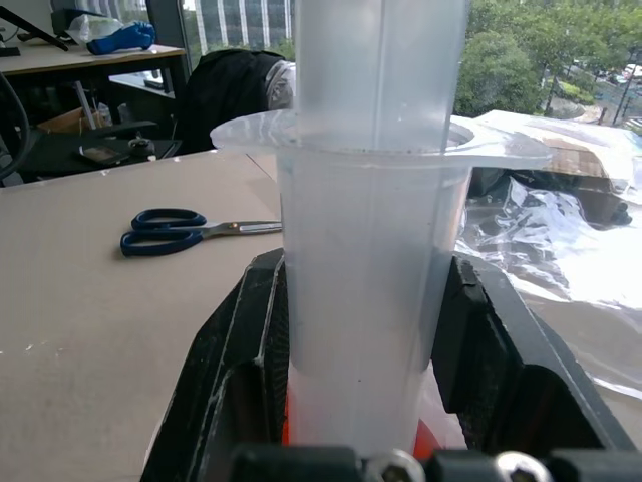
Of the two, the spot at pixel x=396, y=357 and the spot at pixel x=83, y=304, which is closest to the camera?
spot at pixel x=396, y=357
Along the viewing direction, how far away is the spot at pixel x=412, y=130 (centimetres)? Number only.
6.8
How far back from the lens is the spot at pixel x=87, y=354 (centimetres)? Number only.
25.6
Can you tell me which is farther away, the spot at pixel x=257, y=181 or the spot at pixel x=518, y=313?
spot at pixel x=257, y=181
